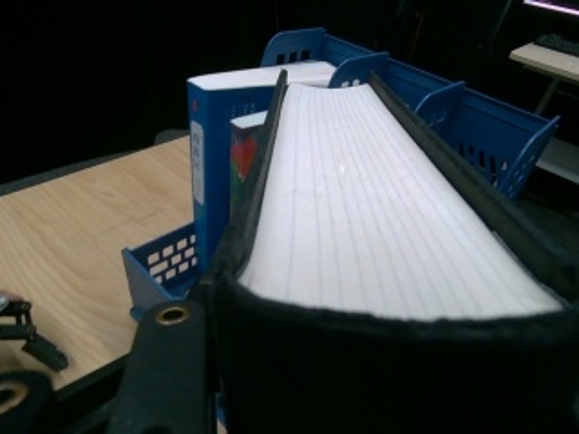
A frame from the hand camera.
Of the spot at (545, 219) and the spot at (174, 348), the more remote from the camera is the spot at (545, 219).
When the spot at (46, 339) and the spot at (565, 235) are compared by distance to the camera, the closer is the spot at (46, 339).
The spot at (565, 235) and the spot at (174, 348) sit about 213.2 cm from each other.
